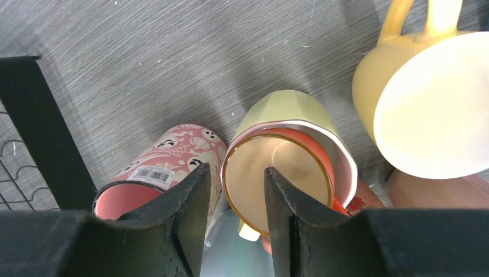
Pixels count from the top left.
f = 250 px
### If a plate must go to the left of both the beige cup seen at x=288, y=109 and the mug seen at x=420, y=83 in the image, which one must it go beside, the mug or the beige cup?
The beige cup.

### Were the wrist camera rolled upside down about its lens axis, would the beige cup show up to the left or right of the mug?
Right.

